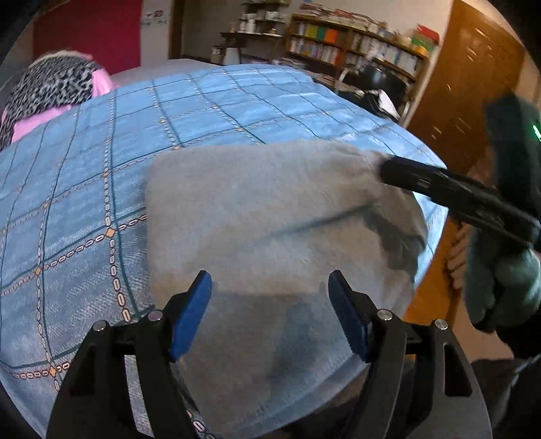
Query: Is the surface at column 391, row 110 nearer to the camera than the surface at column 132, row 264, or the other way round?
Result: the surface at column 132, row 264
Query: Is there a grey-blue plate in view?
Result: no
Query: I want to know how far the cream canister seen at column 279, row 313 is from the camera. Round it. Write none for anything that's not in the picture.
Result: none
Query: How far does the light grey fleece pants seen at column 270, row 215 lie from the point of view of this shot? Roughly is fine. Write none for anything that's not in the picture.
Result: 180 millimetres
